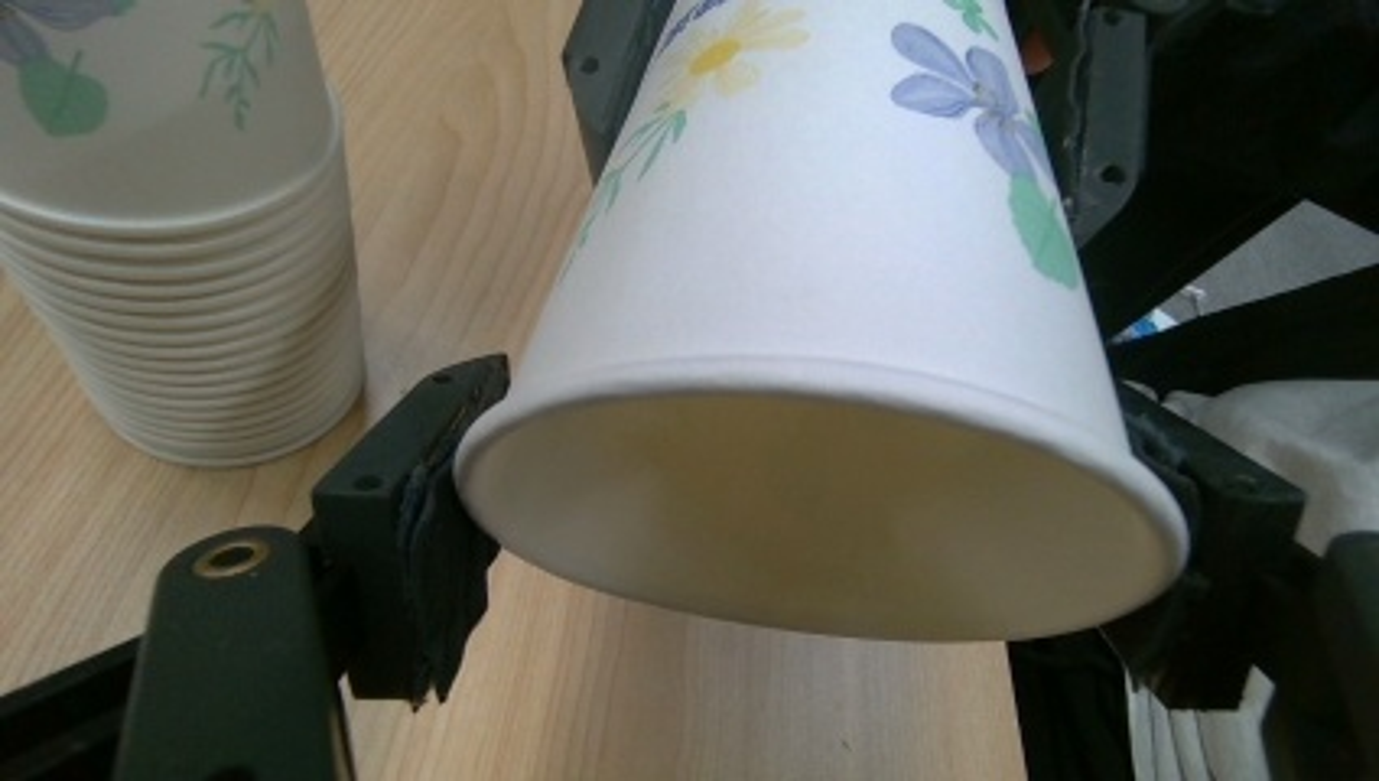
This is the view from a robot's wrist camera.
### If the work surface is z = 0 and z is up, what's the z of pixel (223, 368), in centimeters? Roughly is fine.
approx. 5 centimetres

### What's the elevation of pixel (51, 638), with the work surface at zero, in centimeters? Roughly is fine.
approx. 0 centimetres

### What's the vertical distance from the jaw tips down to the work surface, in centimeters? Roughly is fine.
approx. 12 centimetres

